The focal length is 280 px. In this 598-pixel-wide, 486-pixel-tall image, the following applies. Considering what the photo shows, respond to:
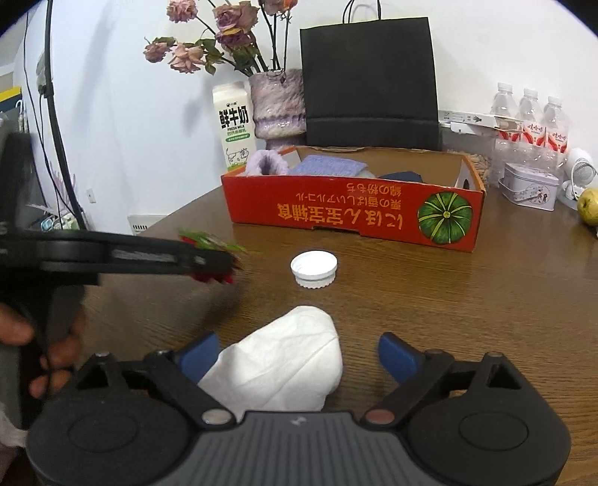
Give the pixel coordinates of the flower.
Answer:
(209, 241)

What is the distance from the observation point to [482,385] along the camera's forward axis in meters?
0.06

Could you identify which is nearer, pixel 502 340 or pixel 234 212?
pixel 502 340

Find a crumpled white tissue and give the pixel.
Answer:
[284, 366]

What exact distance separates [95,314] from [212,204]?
303mm

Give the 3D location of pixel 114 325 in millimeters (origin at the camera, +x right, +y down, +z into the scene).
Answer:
(-185, 56, 229)

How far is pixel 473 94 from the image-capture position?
0.40 metres

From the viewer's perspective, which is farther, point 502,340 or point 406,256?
point 406,256

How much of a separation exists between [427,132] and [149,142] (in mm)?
902

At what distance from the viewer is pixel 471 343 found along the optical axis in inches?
6.59

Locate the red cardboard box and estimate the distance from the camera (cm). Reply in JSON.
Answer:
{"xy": [351, 217], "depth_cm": 30.4}

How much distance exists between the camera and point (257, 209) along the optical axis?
357mm

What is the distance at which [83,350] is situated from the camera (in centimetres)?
19.9

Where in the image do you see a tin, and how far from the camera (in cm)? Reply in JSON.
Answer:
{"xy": [531, 185], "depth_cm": 34.0}

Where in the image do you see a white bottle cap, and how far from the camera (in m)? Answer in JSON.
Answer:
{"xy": [314, 269], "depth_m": 0.239}

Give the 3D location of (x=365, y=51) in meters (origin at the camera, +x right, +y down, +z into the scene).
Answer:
(0.116, -0.386, 0.369)

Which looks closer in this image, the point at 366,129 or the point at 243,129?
the point at 366,129

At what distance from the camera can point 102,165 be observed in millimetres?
1000

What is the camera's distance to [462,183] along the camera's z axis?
0.36 meters

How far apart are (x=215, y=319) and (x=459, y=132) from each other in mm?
468

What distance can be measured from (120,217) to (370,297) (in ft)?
4.43

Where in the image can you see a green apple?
(591, 206)

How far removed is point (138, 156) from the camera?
0.88 m
